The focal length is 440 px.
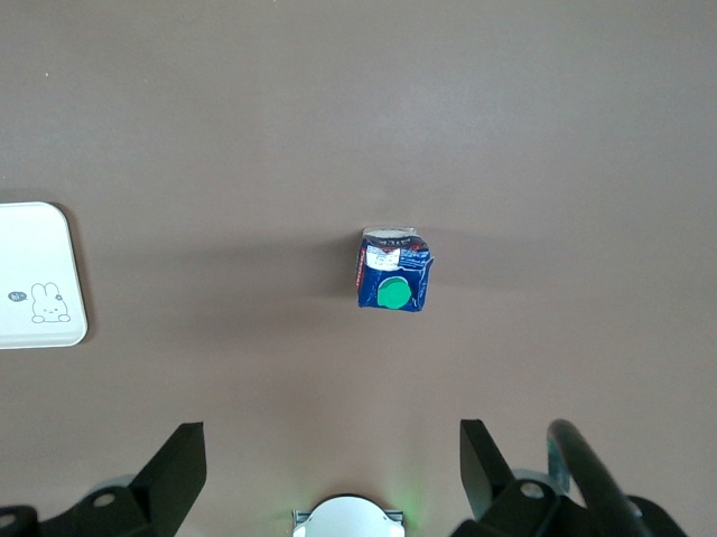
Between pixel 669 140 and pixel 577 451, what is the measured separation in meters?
0.564

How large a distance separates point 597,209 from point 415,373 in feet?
1.172

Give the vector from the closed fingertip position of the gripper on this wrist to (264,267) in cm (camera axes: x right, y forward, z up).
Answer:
(-13.1, 47.6, 6.3)

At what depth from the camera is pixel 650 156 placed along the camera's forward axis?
59.3 centimetres

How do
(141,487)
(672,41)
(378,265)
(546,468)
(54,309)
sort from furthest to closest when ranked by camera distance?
(546,468) > (54,309) > (672,41) > (378,265) > (141,487)

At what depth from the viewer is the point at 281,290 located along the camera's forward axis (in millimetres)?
647

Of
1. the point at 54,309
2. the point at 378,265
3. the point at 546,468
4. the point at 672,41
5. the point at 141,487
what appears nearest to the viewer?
the point at 141,487

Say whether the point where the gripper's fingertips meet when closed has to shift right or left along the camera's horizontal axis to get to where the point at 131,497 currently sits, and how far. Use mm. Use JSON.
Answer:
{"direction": "left", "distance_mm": 46}

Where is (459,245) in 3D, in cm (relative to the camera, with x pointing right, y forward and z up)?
(14.3, 62.7, 3.6)

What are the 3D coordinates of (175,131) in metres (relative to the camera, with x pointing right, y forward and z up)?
(-0.258, 0.598, 0.193)

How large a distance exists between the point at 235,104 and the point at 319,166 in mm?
140

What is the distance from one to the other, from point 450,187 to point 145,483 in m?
0.555

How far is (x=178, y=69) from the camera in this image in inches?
22.82

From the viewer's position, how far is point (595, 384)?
2.201 ft

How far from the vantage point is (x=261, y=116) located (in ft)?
1.941

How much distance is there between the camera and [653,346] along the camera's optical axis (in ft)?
2.150

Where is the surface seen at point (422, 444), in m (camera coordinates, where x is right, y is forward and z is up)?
(0.100, 0.700, -0.283)

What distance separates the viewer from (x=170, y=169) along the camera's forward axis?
0.610m

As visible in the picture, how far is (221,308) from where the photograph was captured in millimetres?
655

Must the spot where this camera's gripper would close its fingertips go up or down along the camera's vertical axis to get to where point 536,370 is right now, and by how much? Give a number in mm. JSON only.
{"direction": "down", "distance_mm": 96}

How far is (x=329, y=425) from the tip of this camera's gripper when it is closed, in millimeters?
566

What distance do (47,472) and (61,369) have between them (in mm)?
197

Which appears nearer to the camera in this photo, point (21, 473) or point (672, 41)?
point (672, 41)

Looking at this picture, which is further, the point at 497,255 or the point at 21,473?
the point at 21,473

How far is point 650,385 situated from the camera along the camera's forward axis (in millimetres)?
670

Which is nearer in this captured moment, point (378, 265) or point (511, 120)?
point (378, 265)

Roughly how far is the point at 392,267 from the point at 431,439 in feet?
1.294
